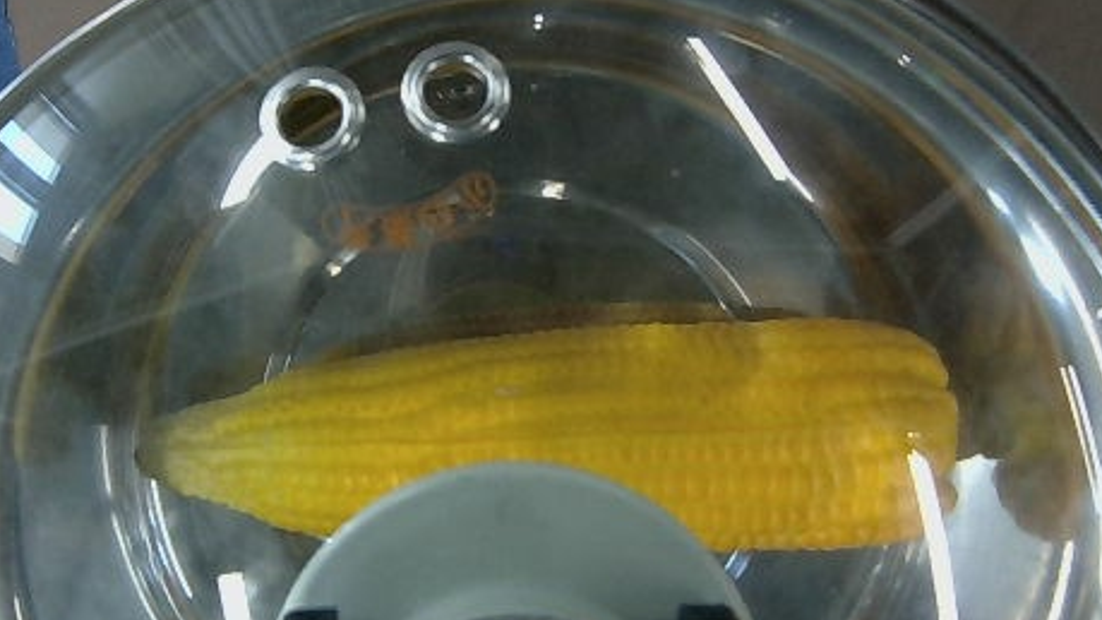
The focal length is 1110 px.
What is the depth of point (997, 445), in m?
0.217
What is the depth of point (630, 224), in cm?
26.0
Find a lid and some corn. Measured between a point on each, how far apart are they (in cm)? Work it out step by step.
Lid: at (565, 94), depth ≈ 22.9 cm
Corn: at (771, 436), depth ≈ 22.6 cm
Difference in the image plane ≈ 8.1 cm
Depth difference = 22.9 - 22.6 = 0.3 cm
Distance = √(difference in the image plane² + depth difference²) = √(8.1² + 0.3²) = 8.1 cm
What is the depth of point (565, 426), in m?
0.232
